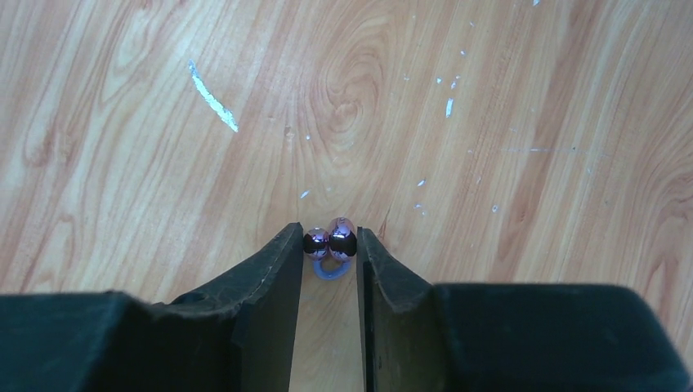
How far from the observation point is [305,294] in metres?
0.157

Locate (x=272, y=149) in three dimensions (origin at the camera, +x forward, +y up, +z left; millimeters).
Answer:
(152, 19, 30)

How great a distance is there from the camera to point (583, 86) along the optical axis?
17.7 centimetres

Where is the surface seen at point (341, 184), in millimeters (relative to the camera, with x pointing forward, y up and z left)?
(158, 4, 1)

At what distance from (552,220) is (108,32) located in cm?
21.8

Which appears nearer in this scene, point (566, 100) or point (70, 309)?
point (70, 309)

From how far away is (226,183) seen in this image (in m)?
0.149

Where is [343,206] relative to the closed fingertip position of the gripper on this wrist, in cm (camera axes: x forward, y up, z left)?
(0.9, 1.2, -0.6)

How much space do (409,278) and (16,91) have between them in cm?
16.2

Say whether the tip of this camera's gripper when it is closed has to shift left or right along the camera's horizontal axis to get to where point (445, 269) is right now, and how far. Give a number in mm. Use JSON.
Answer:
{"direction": "right", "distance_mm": 55}

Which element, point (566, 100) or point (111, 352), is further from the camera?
point (566, 100)

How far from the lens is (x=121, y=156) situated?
0.142 m

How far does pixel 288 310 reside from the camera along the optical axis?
10.7cm

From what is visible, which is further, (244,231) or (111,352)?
(244,231)

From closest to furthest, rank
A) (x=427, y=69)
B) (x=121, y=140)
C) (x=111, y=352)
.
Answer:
(x=111, y=352), (x=121, y=140), (x=427, y=69)

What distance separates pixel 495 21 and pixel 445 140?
63mm

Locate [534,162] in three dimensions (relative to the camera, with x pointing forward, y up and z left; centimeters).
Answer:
(17.4, 1.6, -9.5)

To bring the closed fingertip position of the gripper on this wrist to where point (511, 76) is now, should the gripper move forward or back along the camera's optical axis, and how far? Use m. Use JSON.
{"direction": "forward", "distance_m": 0.021}

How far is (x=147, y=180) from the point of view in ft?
0.472

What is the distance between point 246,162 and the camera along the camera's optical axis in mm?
150

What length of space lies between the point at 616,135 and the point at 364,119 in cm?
13.5

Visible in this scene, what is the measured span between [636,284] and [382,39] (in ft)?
0.610

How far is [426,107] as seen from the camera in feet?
0.536

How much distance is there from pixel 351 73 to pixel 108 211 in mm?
118

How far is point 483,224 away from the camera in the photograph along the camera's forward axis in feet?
0.559

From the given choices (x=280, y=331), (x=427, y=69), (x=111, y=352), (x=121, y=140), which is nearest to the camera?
(x=111, y=352)

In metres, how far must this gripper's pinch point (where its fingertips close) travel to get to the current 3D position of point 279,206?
0.025
